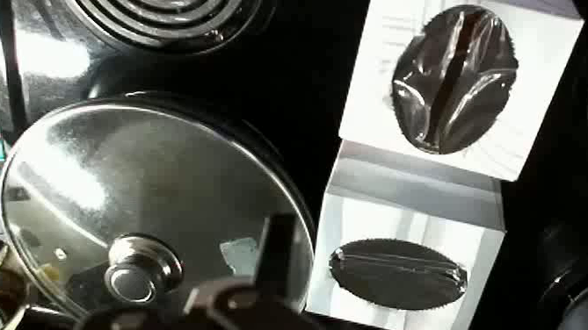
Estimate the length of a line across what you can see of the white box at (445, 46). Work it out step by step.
Actual span ≈ 11.0 cm
Edges: (364, 26), (560, 76)
Apparent span = √((560 − 364)² + (76 − 26)²) = 202 px
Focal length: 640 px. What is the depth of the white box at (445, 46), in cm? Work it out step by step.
Depth = focal length × actual span ÷ apparent span = 640 × 11.0 ÷ 202 = 34.9 cm
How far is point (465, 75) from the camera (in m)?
0.357
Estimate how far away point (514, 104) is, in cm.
36.5
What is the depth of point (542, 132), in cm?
51.2
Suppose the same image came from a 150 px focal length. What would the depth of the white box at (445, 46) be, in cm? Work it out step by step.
Depth = focal length × actual span ÷ apparent span = 150 × 11.0 ÷ 202 = 8.2 cm
